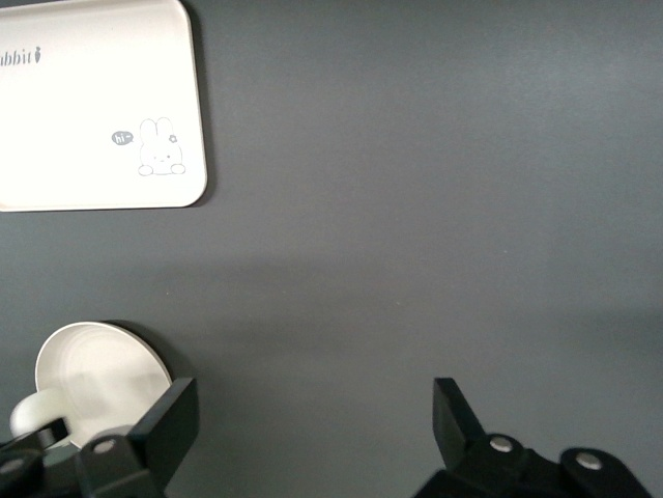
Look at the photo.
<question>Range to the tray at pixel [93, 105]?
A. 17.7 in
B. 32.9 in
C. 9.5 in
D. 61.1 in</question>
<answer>A. 17.7 in</answer>
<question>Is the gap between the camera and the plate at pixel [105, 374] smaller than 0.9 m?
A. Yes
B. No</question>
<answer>A. Yes</answer>
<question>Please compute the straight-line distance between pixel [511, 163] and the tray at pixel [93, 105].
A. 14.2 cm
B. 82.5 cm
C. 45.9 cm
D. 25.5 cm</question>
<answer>C. 45.9 cm</answer>
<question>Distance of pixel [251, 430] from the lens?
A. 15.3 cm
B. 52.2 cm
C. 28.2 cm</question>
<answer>B. 52.2 cm</answer>
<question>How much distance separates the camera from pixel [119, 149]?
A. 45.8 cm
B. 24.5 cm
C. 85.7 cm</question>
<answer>A. 45.8 cm</answer>
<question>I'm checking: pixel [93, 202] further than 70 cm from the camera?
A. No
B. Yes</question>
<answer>A. No</answer>
